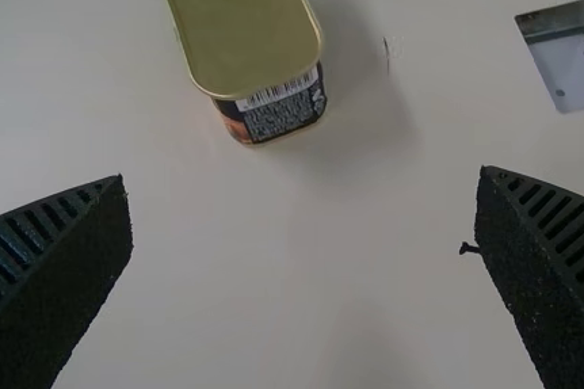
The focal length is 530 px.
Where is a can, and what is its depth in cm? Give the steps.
Location: (249, 33)
Edge pixels: (182, 45), (308, 3)
Span in the image = sqrt((308 - 182)^2 + (45 - 3)^2) = 133 px
True span: about 5.6 cm
Distance = focal length * true span / span in the image = 530 * 5.6 / 133 = 22.3 cm
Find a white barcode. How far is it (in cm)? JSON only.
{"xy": [264, 96], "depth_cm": 22.1}
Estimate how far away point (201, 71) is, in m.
0.22
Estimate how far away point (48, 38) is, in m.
0.29
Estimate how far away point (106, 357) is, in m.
0.22
